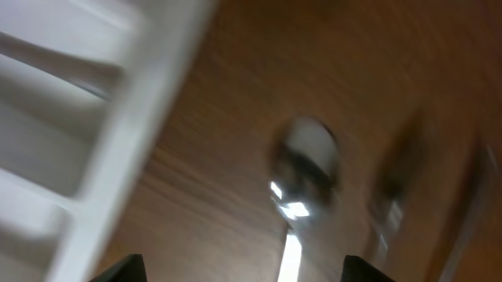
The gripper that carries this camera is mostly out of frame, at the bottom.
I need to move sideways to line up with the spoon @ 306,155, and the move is 4.2 centimetres to the right.
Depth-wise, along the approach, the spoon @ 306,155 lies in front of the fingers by 10.1 centimetres.
